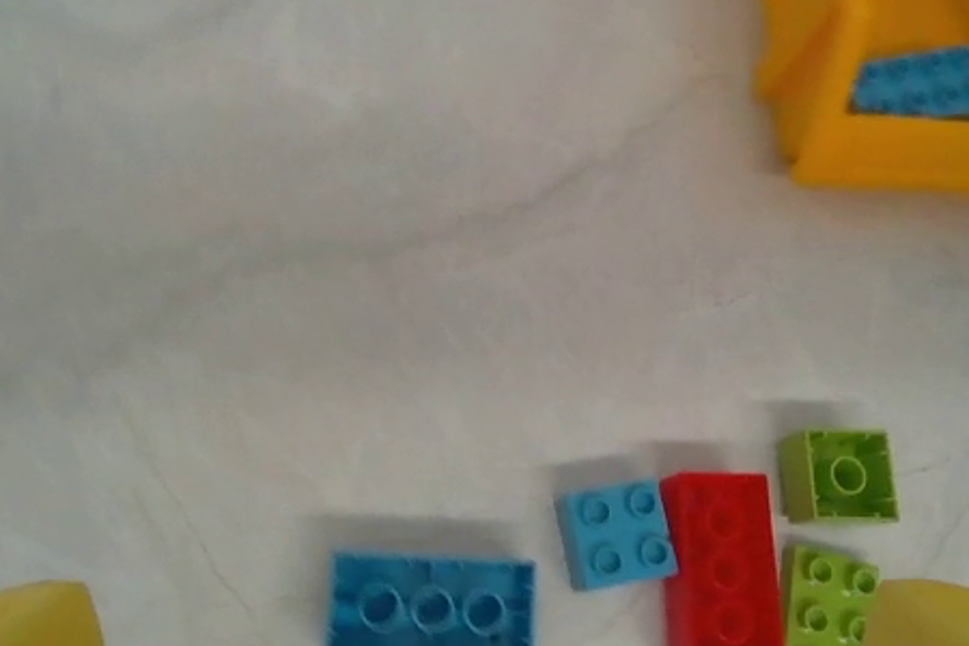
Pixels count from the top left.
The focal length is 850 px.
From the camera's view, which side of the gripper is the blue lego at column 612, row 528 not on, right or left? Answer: left
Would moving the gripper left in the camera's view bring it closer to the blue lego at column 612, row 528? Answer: no
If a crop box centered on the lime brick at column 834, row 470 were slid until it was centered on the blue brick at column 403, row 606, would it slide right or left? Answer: left
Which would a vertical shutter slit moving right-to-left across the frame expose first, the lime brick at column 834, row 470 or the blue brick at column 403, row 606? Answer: the lime brick
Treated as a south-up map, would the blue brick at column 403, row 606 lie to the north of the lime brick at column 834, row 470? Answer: yes
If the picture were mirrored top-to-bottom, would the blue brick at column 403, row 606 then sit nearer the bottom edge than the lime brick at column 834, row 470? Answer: no
